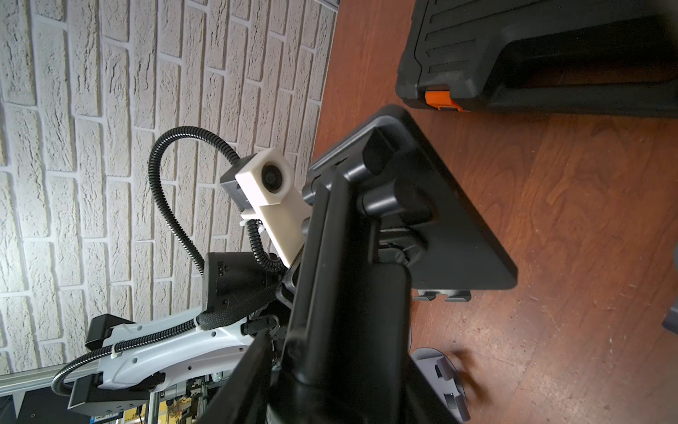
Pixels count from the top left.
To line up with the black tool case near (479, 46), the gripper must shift right.
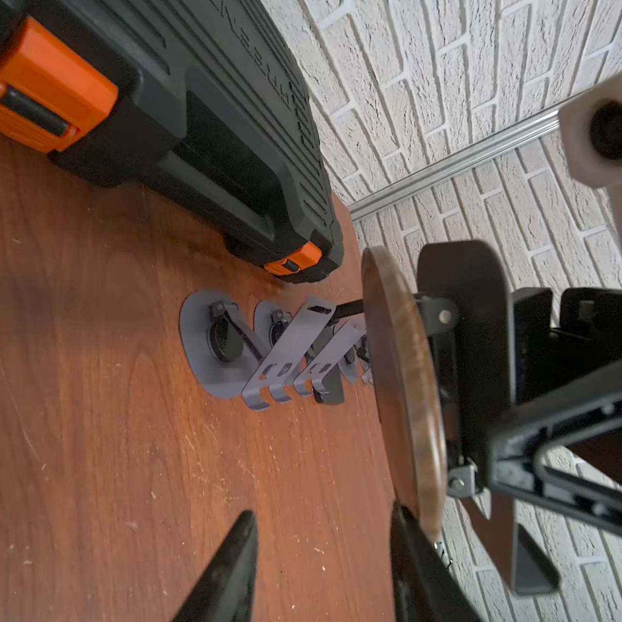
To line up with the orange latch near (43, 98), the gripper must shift left.
